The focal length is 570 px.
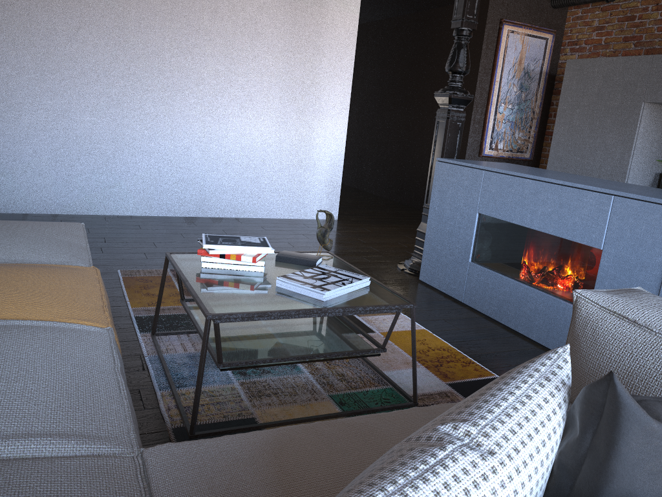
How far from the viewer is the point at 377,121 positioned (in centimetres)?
817

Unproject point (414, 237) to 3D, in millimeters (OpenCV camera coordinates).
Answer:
(791, -136, 5414)

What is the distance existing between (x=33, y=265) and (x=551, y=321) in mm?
2338

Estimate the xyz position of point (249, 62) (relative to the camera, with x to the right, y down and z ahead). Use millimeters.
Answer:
(-737, -1707, 5163)

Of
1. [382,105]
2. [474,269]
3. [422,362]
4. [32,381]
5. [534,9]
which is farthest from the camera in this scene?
[382,105]

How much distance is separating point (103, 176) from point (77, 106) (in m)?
0.59

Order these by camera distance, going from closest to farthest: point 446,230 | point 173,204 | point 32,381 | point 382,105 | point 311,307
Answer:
point 32,381 → point 311,307 → point 446,230 → point 173,204 → point 382,105

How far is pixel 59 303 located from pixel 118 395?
1.89 feet

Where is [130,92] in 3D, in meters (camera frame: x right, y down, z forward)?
(-1.69, -1.34, 4.82)

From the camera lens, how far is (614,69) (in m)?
5.15

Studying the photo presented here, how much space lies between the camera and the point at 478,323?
3189 millimetres

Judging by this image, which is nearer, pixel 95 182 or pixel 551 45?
pixel 95 182

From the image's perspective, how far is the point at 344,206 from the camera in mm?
6898

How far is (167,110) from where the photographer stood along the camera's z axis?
4.98 metres

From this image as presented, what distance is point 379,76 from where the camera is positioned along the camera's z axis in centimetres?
812

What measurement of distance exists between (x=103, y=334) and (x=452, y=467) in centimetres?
130

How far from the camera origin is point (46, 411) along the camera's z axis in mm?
1153

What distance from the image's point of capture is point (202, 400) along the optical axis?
6.67 ft

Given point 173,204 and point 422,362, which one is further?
point 173,204

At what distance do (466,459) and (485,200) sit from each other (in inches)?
112

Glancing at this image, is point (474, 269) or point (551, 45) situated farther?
point (551, 45)

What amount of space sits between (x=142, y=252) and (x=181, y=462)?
3041 mm

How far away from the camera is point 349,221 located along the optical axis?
19.4 feet
